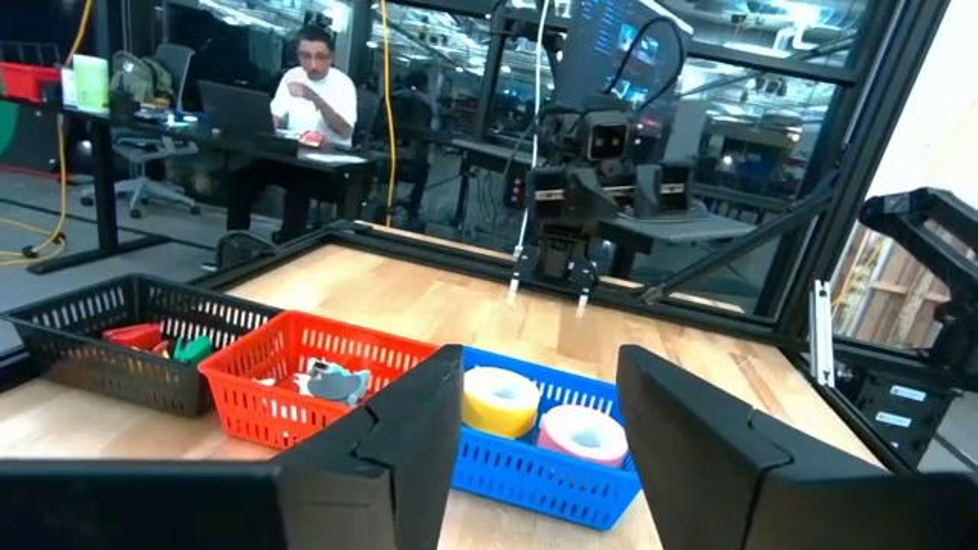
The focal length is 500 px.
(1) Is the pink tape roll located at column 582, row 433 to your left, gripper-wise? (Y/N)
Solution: N.
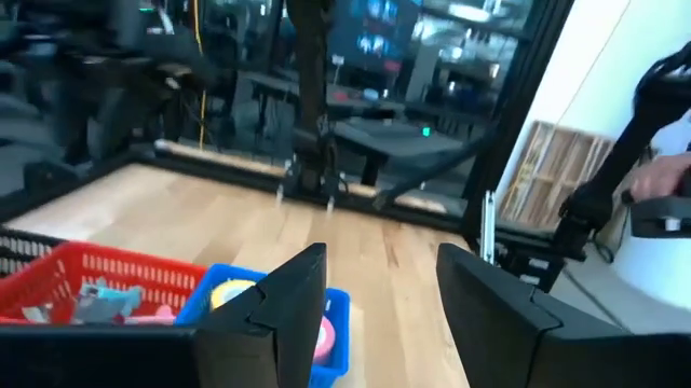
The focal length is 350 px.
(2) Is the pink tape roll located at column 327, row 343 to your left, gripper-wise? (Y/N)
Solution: Y.
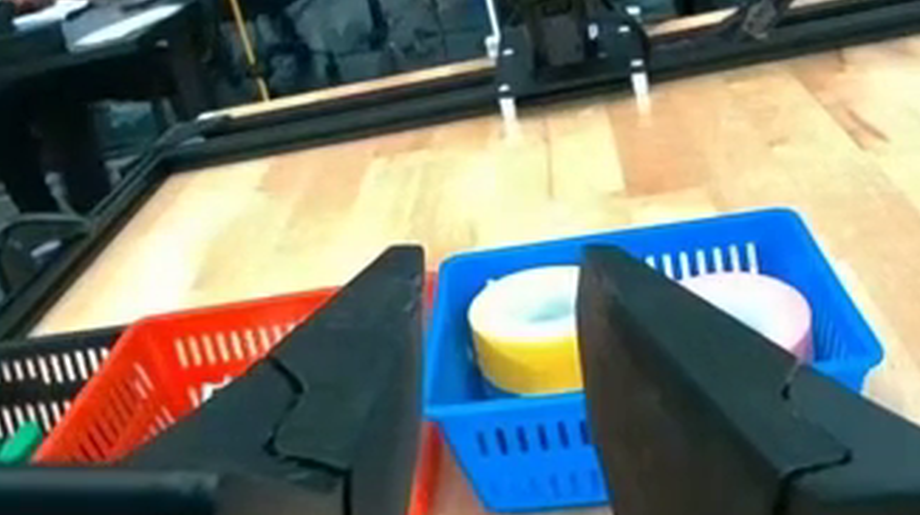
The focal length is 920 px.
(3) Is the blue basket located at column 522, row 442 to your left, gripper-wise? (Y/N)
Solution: N.
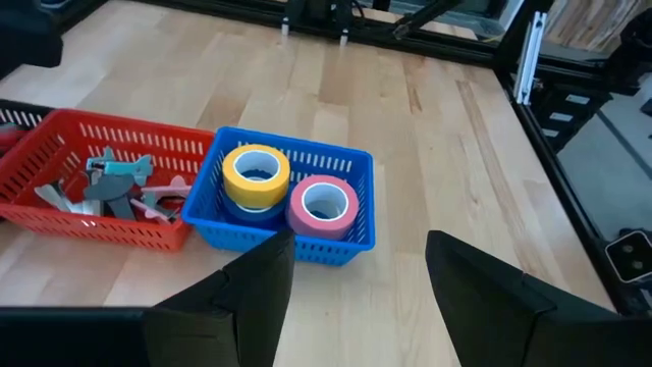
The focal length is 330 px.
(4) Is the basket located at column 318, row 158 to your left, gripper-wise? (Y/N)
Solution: Y.
